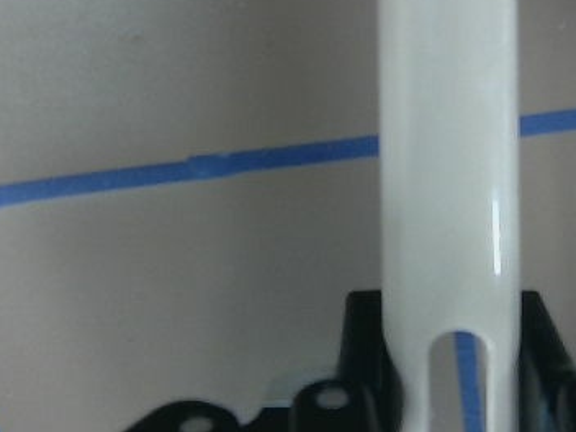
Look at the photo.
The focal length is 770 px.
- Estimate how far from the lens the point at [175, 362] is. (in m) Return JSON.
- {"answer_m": 0.38}
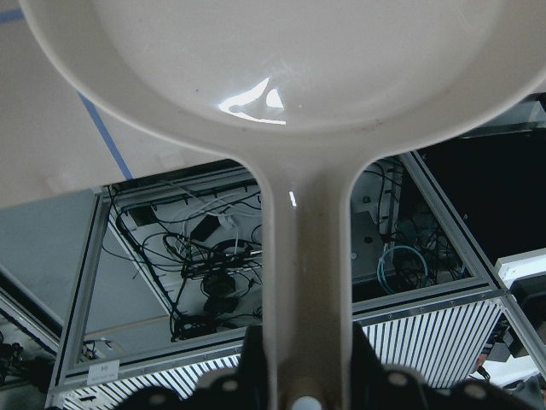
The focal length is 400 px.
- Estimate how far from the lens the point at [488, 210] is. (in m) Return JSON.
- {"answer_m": 1.23}
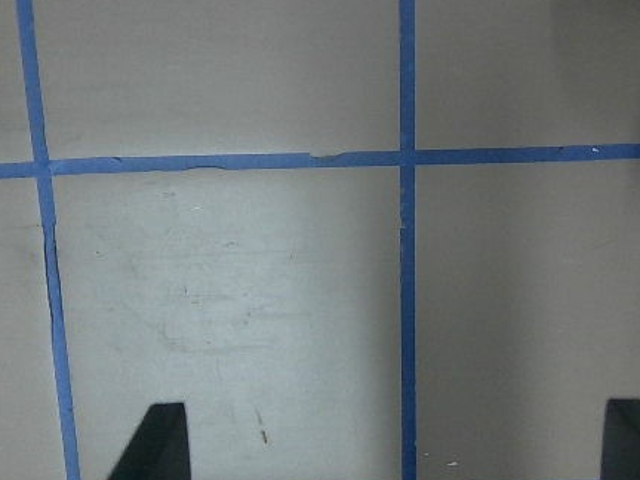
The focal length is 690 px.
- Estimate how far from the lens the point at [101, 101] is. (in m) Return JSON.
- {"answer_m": 0.45}
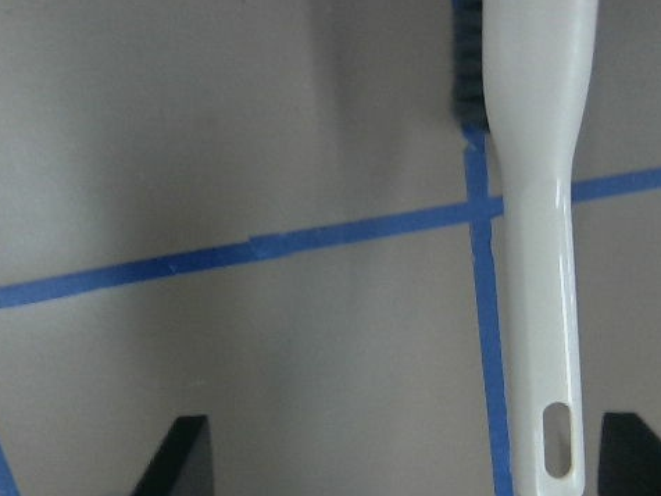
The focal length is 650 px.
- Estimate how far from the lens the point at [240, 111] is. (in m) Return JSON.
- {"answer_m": 0.27}
